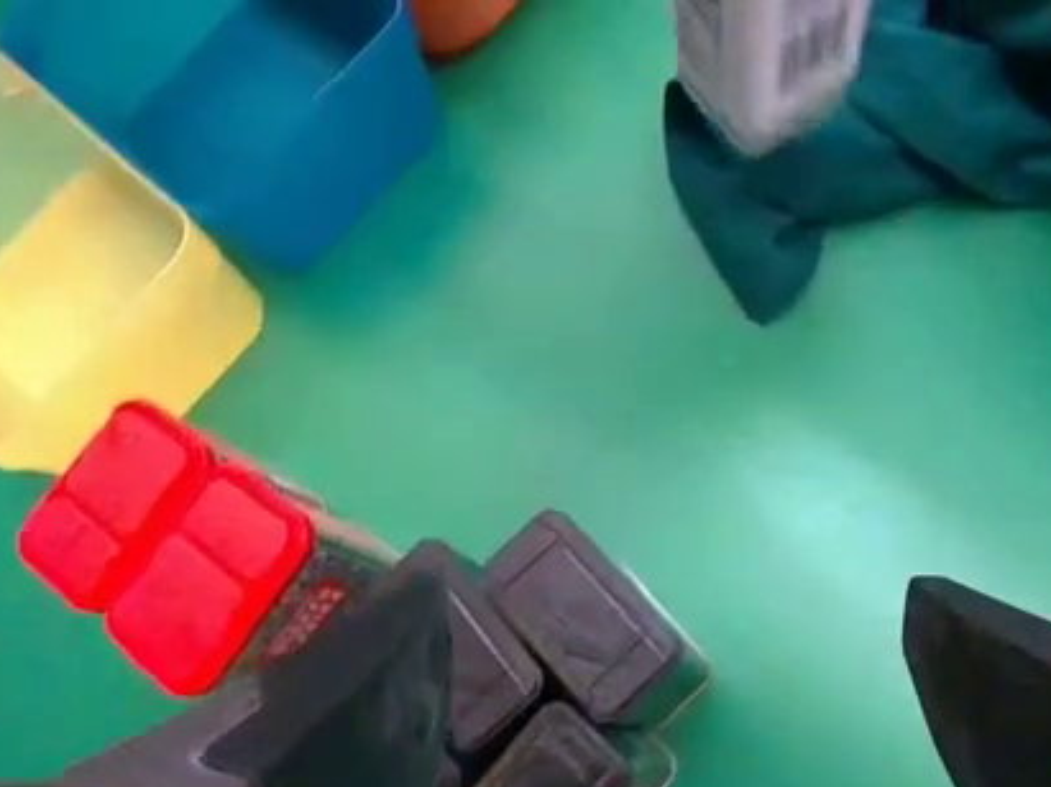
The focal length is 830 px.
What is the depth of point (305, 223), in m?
0.37
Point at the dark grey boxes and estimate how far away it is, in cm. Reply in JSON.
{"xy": [591, 622], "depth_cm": 22.7}
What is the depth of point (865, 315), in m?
0.32
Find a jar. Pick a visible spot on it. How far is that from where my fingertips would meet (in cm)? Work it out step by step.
Where the fingertips would meet: at (681, 607), depth ≈ 10.9 cm
Jar: at (770, 62), depth ≈ 22.2 cm
Forward = object depth - fingertip depth = 22.2 - 10.9 = 11.3 cm
Right of the fingertips ≈ 3.5 cm
Down from the fingertips ≈ -12.7 cm
Straight-line distance = √(forward² + right² + down²) = √(11.3² + 3.5² + (-12.7)²) = 17.4 cm
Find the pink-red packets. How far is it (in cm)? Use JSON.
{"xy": [162, 542], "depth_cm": 26.4}
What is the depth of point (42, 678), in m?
0.35
